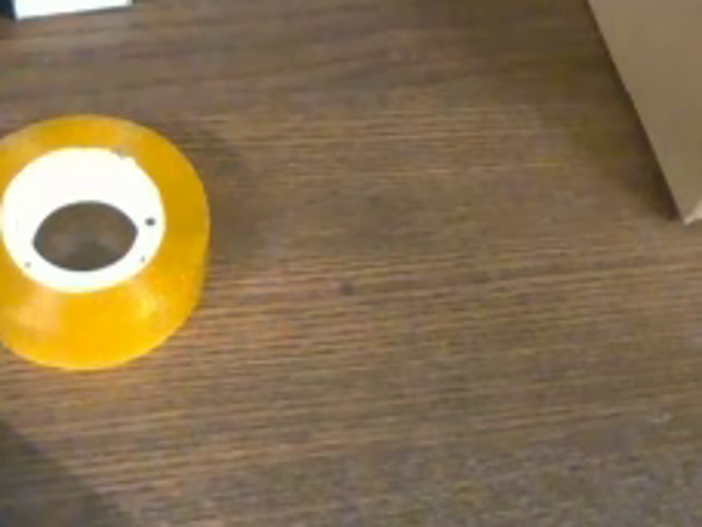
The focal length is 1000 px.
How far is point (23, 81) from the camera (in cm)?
26.1
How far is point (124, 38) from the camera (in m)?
0.275
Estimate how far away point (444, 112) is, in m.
0.278
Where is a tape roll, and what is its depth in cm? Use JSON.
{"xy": [84, 318], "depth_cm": 20.7}
